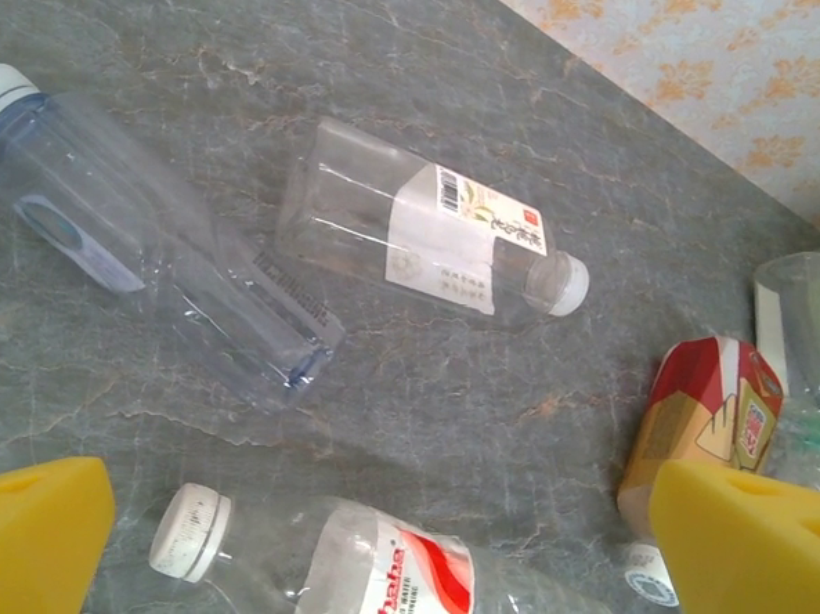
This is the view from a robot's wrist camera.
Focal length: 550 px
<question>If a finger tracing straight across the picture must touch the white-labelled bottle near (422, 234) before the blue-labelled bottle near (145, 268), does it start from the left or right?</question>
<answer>right</answer>
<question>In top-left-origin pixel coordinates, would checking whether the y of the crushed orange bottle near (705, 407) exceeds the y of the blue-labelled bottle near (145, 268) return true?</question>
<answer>yes</answer>
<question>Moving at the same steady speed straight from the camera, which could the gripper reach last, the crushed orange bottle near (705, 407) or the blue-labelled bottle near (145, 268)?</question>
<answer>the crushed orange bottle</answer>
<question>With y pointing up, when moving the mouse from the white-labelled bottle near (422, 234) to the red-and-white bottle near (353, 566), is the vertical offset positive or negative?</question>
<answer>negative</answer>
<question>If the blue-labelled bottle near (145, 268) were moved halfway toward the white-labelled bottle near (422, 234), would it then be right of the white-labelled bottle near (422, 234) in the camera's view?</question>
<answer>no</answer>
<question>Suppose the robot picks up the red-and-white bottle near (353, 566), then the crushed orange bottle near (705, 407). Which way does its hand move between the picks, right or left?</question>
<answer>right</answer>
